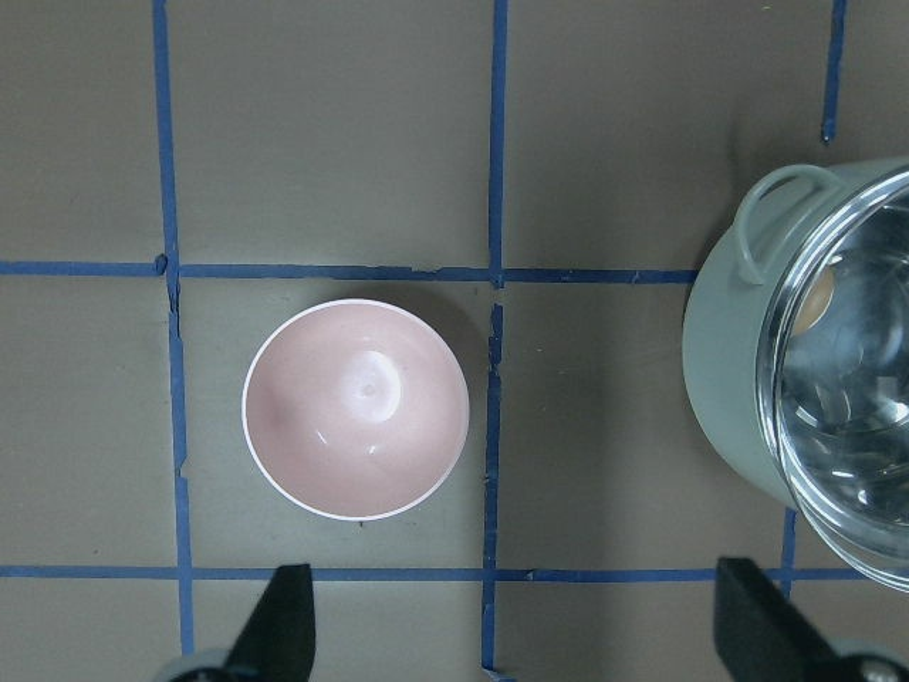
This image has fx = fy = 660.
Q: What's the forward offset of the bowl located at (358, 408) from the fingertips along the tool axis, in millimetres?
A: Approximately 331 millimetres
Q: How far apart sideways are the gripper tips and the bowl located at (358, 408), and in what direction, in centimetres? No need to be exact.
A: Left by 9 centimetres
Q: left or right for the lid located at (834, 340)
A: Right
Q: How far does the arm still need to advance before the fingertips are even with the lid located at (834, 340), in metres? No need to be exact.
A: Approximately 0.31 metres
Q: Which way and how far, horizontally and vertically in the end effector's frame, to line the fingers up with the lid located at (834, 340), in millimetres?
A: Right by 254 millimetres / up by 27 millimetres
